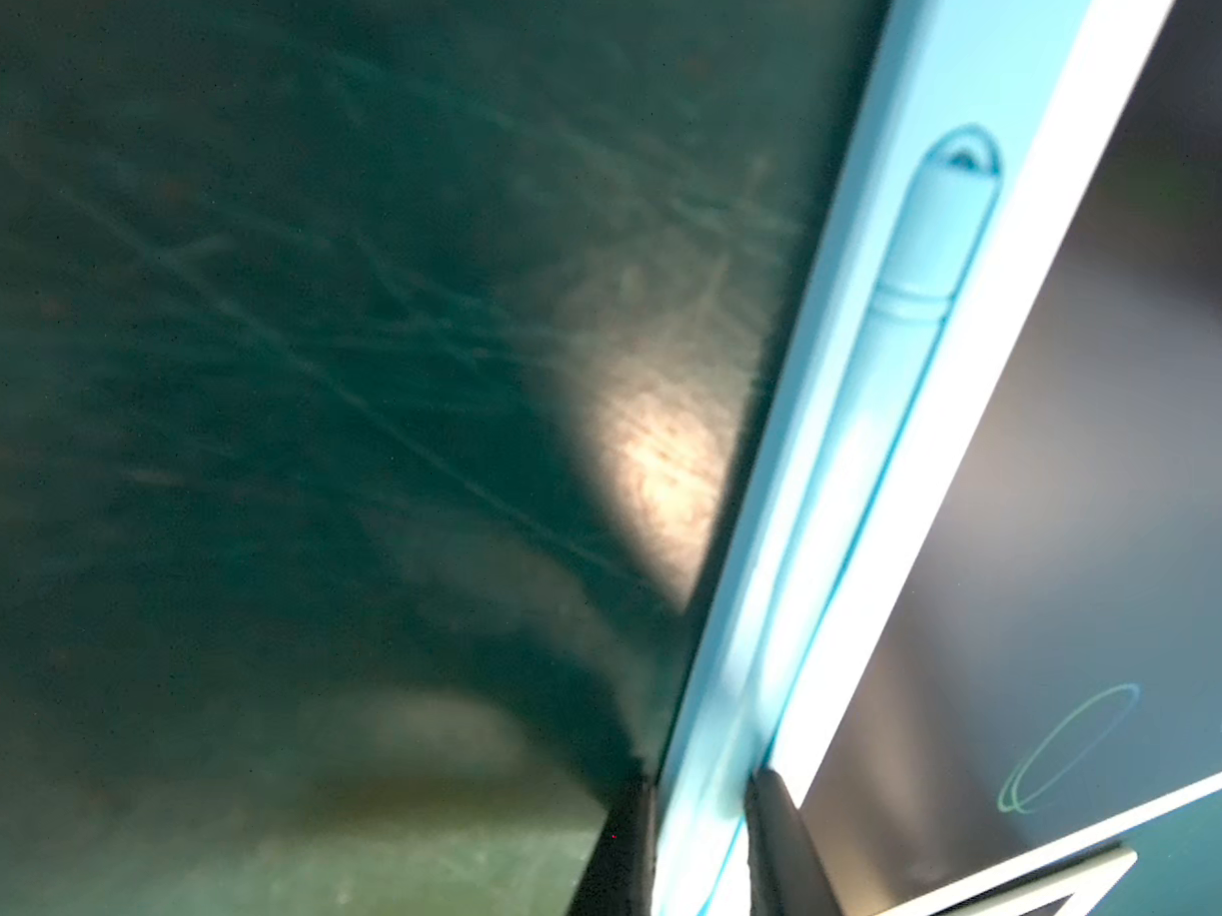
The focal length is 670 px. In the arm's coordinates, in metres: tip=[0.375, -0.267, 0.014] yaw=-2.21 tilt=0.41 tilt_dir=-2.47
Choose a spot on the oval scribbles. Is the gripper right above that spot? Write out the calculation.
Oval scribbles: at (1064, 744)
Going straight down, the gripper lands at: (706, 742)
Gap right in the picture ≈ 0.077 m
Gap up in the picture ≈ -0.042 m
Picture right, in the arm's axes = (cos(yaw), sin(yaw)) = (cos(-2.21), sin(-2.21)) = (-0.597, -0.803)
Picture up, in the arm's axes = (-sin(yaw), cos(yaw)) = (0.803, -0.597)
Move = gap right × picture right + gap up × picture up = 0.077 × (-0.597, -0.803) + (-0.042) × (0.803, -0.597) = (-0.080, -0.037) m
Goal = tip + move = (0.375, -0.267) + (-0.080, -0.037) = (0.295, -0.304) m
Length of the move = √((-0.080)² + (-0.037)²) = 0.088 m
Lined up (within 0.02 m)? 0.088 ≥ 0.02, so no
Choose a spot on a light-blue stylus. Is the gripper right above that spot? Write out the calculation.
Light-blue stylus: at (914, 335)
Going straight down, the gripper lands at: (706, 742)
Gap right in the picture ≈ 0.020 m
Gap up in the picture ≈ 0.061 m
Picture right, in the arm's axes = (cos(yaw), sin(yaw)) = (cos(-2.21), sin(-2.21)) = (-0.597, -0.803)
Picture up, in the arm's axes = (-sin(yaw), cos(yaw)) = (0.803, -0.597)
Move = gap right × picture right + gap up × picture up = 0.020 × (-0.597, -0.803) + 0.061 × (0.803, -0.597) = (0.037, -0.052) m
Goal = tip + move = (0.375, -0.267) + (0.037, -0.052) = (0.412, -0.319) m
Length of the move = √(0.037² + (-0.052)²) = 0.064 m
Lined up (within 0.02 m)? 0.064 ≥ 0.02, so no
